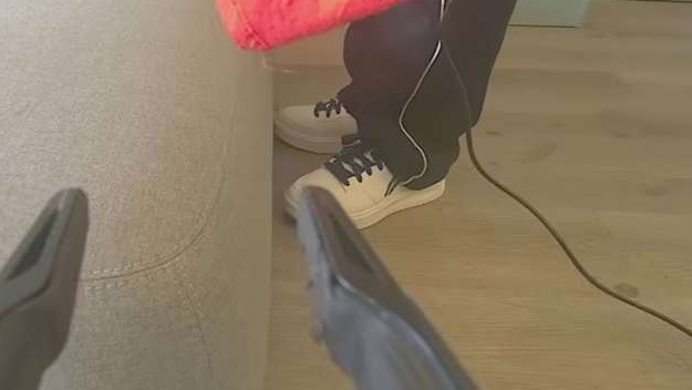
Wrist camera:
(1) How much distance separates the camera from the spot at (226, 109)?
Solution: About 45.8 centimetres from the camera.
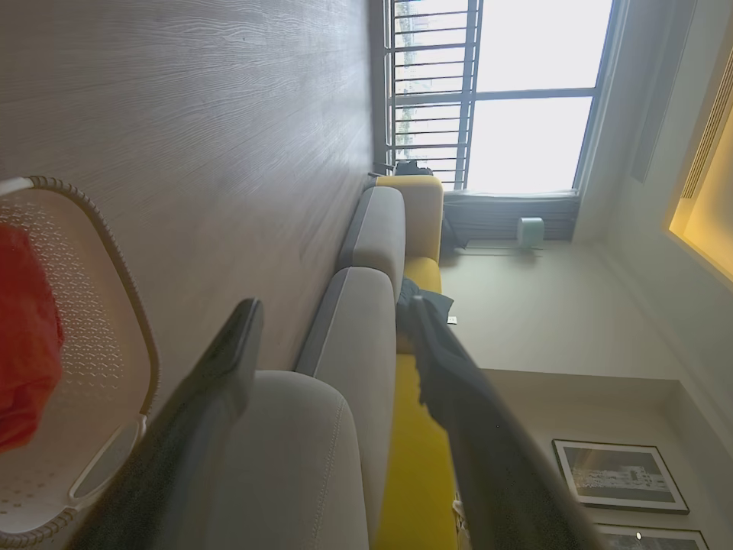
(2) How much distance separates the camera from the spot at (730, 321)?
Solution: About 234.6 centimetres from the camera.
